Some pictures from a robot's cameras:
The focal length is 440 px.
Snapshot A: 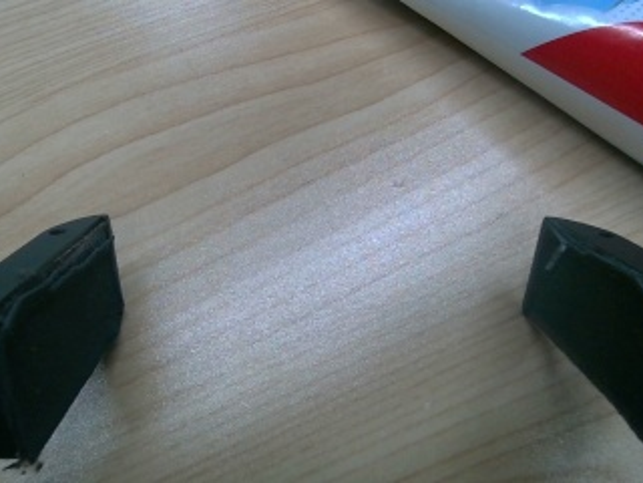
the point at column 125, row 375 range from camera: 9.1 cm
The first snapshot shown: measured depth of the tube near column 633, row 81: 10.3 cm
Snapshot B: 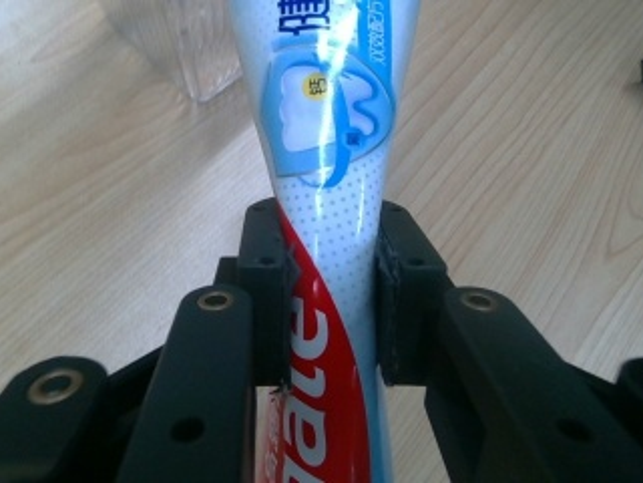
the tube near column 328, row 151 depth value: 9.0 cm
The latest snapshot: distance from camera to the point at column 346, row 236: 9.1 cm
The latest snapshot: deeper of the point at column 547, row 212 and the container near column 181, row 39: The point at column 547, row 212
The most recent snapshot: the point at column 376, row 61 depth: 9.0 cm
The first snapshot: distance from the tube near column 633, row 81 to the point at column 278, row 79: 8.7 cm
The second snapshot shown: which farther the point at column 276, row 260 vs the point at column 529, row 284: The point at column 529, row 284
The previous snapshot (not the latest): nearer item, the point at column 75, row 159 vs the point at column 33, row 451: The point at column 33, row 451
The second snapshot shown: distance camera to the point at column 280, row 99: 9.0 cm
